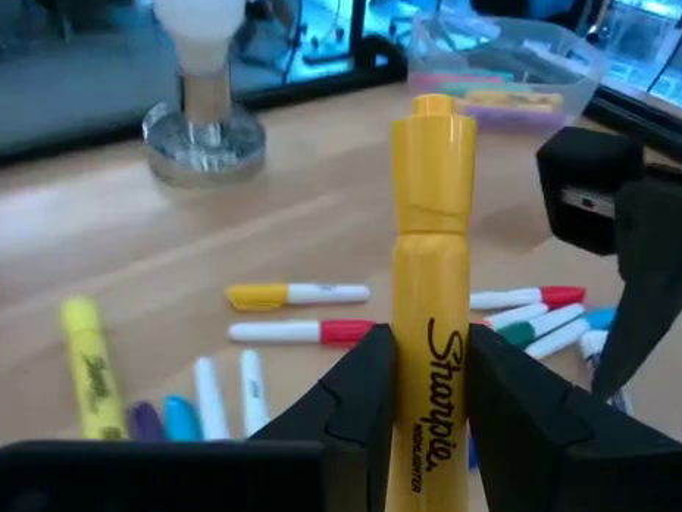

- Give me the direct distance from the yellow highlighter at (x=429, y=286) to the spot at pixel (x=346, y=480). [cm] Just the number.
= 5.4
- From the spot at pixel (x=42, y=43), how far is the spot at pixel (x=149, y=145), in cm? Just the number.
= 293.5
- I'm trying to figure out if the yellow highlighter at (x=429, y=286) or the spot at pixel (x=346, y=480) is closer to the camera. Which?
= spot at pixel (x=346, y=480)
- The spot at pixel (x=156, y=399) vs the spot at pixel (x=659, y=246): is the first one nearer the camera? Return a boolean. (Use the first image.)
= False
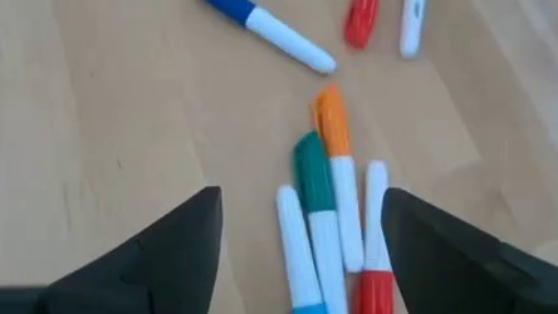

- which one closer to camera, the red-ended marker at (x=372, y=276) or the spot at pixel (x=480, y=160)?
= red-ended marker at (x=372, y=276)
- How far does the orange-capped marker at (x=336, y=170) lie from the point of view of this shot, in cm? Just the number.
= 18.7
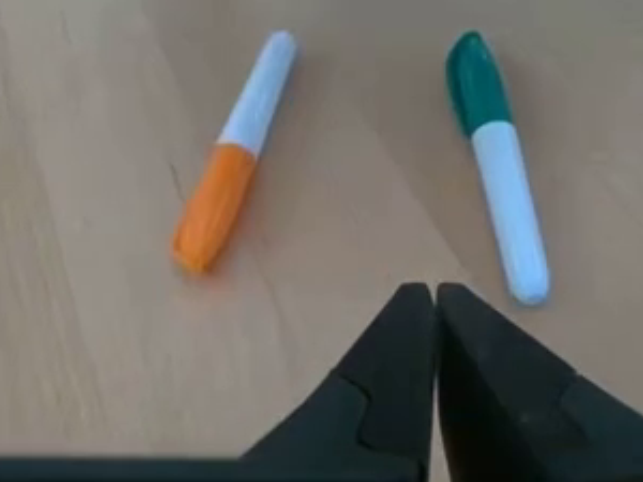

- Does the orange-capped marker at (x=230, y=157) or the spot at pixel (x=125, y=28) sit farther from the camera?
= spot at pixel (x=125, y=28)
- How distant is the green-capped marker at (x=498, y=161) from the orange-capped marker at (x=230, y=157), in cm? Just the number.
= 7.4
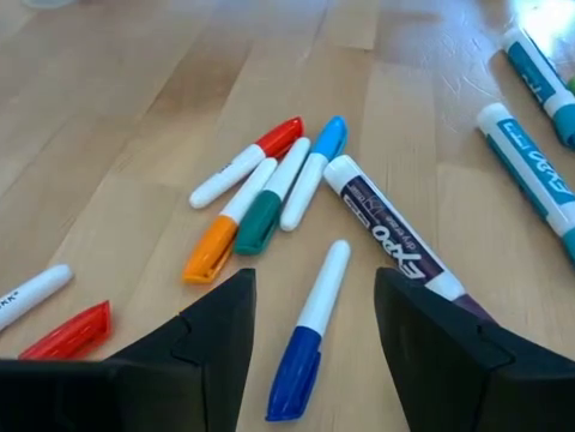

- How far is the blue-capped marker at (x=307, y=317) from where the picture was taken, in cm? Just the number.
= 16.6
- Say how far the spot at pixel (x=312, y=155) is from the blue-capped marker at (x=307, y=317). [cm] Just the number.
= 9.8
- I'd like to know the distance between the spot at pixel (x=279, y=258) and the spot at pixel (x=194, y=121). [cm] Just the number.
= 11.6
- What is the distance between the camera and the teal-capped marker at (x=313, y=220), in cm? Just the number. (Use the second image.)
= 17.8
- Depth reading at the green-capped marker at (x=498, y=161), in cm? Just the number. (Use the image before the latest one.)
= 18.6
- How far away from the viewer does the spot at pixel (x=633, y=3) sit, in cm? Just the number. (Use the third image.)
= 22.1
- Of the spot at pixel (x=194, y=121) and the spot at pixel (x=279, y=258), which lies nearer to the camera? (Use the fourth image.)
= spot at pixel (x=279, y=258)
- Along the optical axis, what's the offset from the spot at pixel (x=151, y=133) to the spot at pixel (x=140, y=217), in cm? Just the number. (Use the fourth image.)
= -3.9
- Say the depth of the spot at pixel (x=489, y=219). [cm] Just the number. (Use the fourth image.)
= 21.7
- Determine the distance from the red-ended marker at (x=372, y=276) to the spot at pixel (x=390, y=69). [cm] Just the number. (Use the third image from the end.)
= 11.2
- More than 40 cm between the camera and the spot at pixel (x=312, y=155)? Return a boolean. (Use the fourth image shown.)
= False
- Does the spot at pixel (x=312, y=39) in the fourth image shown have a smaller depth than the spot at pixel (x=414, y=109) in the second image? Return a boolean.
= False
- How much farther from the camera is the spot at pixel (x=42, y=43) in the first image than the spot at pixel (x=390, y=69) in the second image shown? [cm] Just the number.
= 246.3
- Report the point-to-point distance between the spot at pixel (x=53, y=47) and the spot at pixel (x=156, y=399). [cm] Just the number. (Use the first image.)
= 305.5
